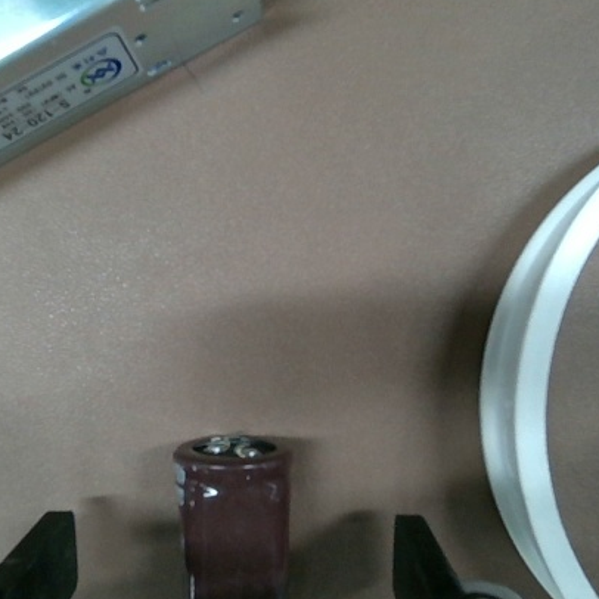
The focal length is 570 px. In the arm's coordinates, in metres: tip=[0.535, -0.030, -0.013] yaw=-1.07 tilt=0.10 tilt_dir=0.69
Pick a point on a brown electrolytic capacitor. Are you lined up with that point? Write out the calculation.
Brown electrolytic capacitor: pixel (230, 477)
Spot straight below the gripper: (234, 548)
Error right in the picture ≈ 0.002 m
Error up in the picture ≈ 0.029 m
Picture right, in the arm's axes = (cos(yaw), sin(yaw)) = (cos(-1.07), sin(-1.07)) = (0.480, -0.877)
Picture up, in the arm's axes = (-sin(yaw), cos(yaw)) = (0.877, 0.480)
Move = error right * picture right + error up * picture up = 0.002 * (0.480, -0.877) + 0.029 * (0.877, 0.480) = (0.026, 0.012) m
Target = tip + move = (0.535, -0.030) + (0.026, 0.012) = (0.561, -0.018) m
Length of the move = sqrt(0.026^2 + 0.012^2) = 0.029 m
Lined up (within 0.02 m)? 0.029 >= 0.02, so no
